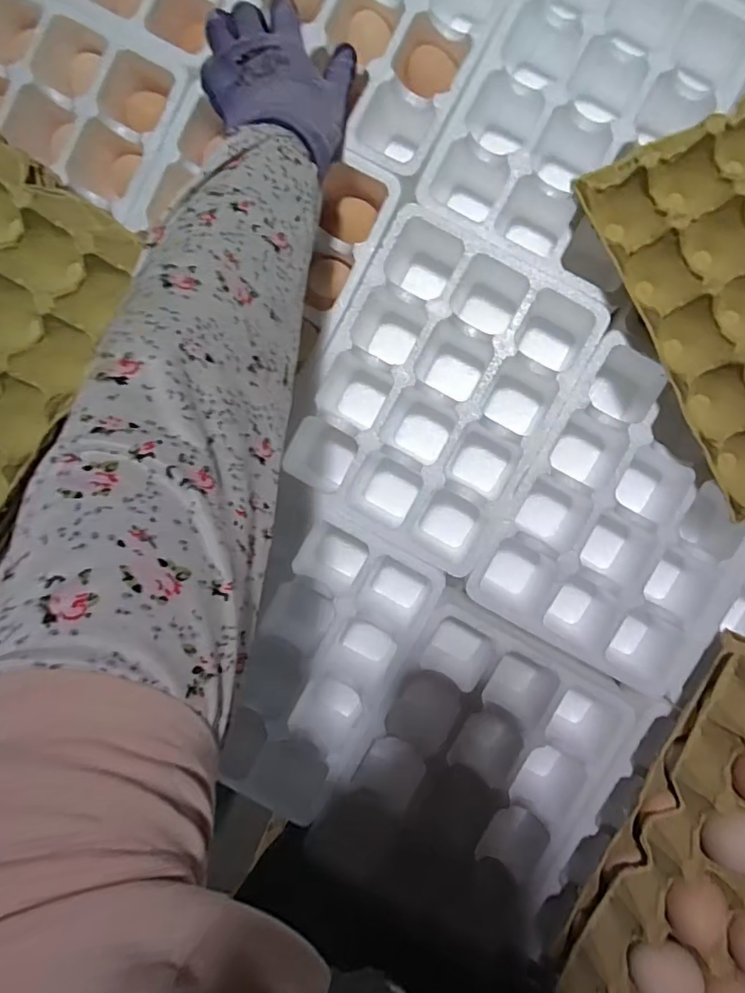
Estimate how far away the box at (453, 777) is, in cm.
47.5
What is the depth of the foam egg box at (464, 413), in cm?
46.8
